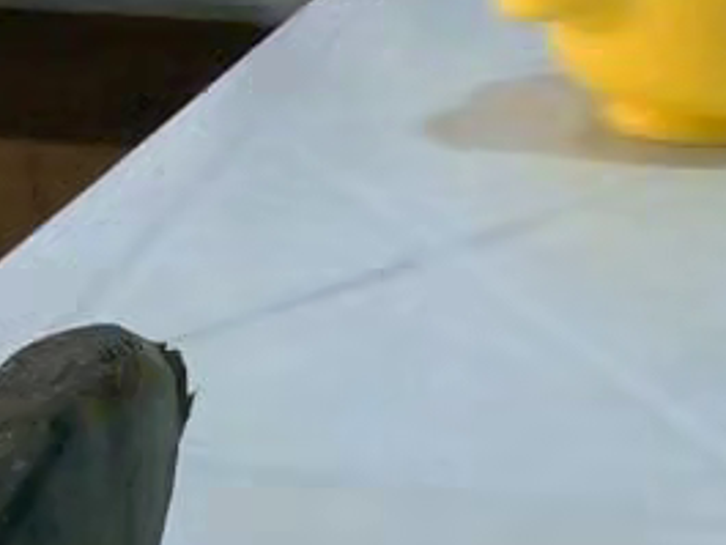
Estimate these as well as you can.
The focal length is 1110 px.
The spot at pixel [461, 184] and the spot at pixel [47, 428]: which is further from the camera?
the spot at pixel [461, 184]

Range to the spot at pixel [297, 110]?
35.0 centimeters

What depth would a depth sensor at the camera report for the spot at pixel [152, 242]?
25.7 centimeters

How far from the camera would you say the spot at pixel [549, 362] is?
20.7 centimeters

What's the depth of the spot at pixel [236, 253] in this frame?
25.2 centimeters

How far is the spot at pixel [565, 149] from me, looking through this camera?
32.0 centimeters

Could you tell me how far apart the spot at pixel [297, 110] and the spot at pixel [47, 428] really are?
28.0 centimeters

